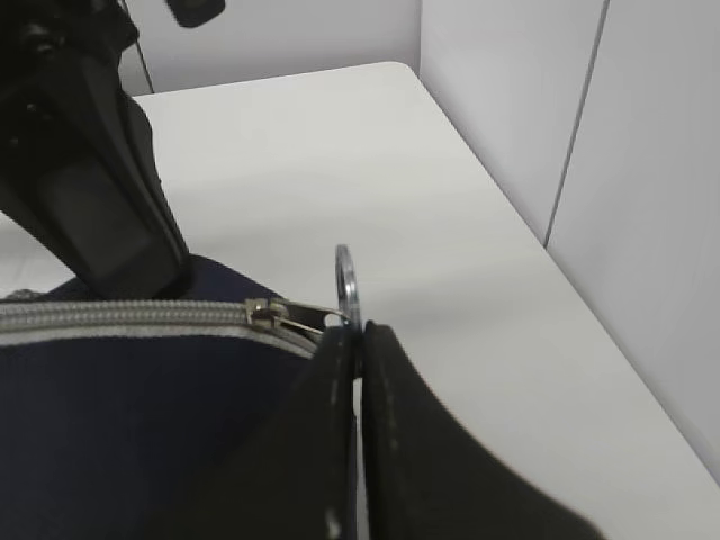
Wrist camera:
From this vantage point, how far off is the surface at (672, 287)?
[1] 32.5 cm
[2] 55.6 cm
1
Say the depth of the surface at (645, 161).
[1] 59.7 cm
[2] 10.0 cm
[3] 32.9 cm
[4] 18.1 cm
3
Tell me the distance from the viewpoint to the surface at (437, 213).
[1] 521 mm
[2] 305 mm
1
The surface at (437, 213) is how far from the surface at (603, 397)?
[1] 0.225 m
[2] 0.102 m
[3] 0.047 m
1
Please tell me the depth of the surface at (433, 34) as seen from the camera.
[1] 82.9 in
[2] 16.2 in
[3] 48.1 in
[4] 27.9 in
4
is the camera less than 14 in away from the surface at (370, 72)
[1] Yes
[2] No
2
